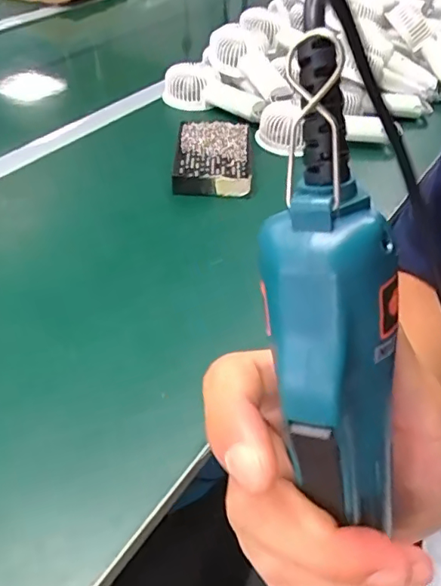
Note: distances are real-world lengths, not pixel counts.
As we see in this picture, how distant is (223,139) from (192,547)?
0.462 meters

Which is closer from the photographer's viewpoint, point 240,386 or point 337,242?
point 337,242

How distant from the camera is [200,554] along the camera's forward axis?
49.3cm

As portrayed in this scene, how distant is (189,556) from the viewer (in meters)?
0.489

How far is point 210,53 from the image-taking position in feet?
2.540

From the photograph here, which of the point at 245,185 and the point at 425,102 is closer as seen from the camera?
the point at 245,185

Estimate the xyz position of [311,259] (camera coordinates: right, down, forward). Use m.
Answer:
(0.022, -0.008, 0.125)

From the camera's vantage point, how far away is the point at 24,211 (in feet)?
1.868

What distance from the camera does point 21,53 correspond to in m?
1.045

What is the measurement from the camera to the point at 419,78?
0.747m

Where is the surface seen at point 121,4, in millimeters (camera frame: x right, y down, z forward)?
(-225, -660, 1196)

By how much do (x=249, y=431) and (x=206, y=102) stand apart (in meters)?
0.679

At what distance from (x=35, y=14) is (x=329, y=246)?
112.7 cm

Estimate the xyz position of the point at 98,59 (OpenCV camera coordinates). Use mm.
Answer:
(-247, -474, 1058)

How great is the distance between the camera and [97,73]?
1.090 metres

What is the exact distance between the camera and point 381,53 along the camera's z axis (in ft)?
2.408

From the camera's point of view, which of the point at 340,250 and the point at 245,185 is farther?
the point at 245,185

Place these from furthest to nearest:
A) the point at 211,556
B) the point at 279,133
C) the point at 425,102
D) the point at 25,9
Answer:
1. the point at 25,9
2. the point at 425,102
3. the point at 279,133
4. the point at 211,556

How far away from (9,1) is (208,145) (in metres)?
0.792

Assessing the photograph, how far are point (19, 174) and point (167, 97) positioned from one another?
26.1 centimetres

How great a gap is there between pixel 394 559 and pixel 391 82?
0.715 meters

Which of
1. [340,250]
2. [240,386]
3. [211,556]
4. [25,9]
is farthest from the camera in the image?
[25,9]

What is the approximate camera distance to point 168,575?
475 millimetres
